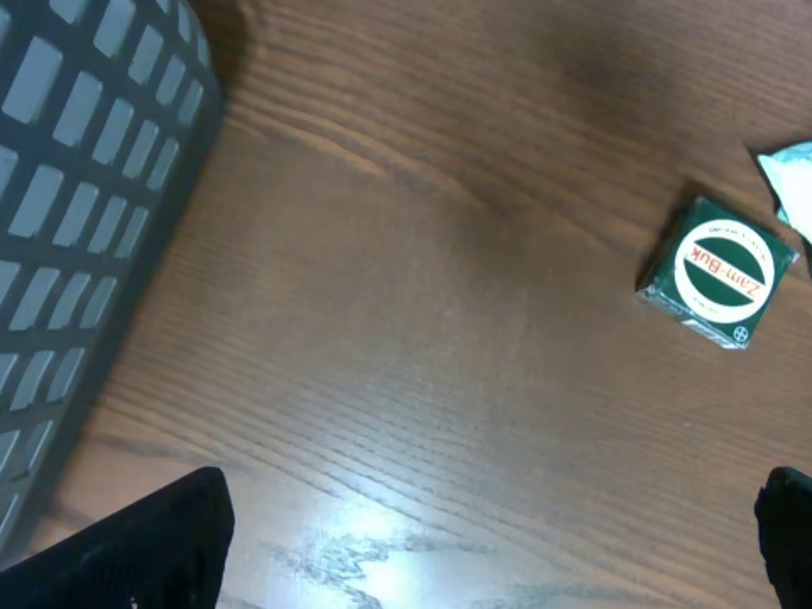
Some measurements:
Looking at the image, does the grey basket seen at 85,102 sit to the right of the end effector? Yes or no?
No

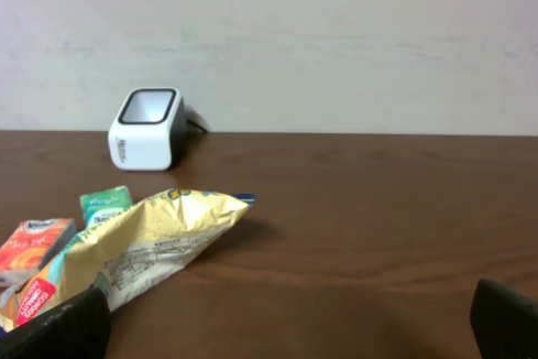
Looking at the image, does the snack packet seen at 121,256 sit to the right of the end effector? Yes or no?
No

